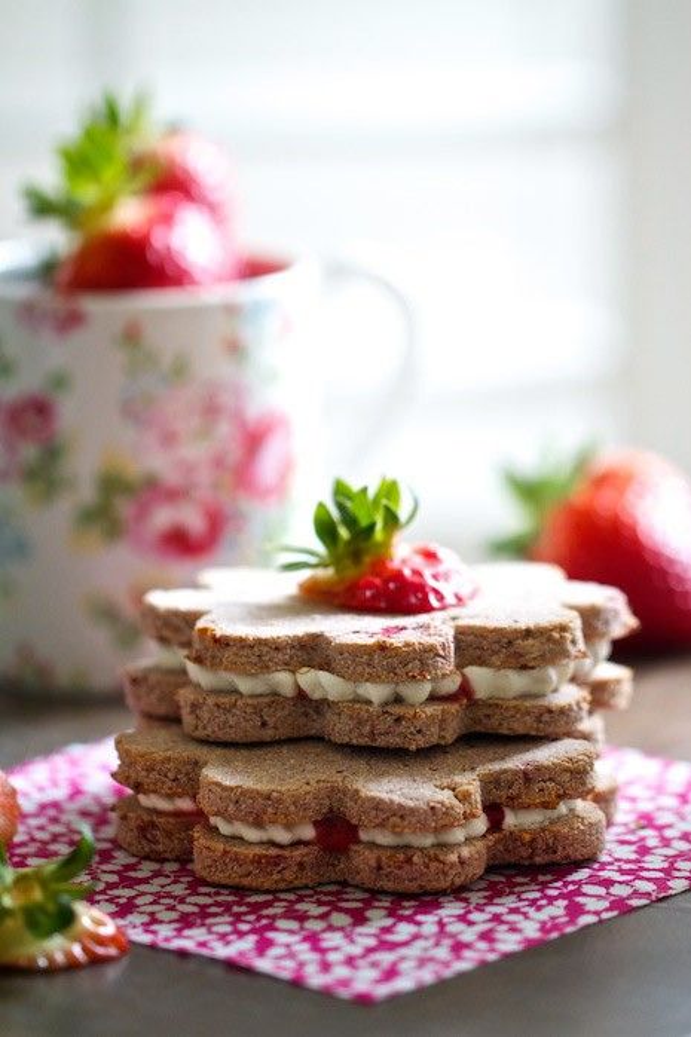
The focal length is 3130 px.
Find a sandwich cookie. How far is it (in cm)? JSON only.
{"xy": [355, 810], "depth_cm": 47.7}
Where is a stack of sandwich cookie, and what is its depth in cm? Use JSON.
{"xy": [381, 712], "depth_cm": 48.5}
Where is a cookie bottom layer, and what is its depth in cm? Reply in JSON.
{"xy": [357, 860], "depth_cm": 48.0}
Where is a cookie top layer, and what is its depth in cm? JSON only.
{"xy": [387, 644], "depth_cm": 48.2}
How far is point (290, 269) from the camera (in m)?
0.615
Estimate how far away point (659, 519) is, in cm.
63.5
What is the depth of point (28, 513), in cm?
60.6
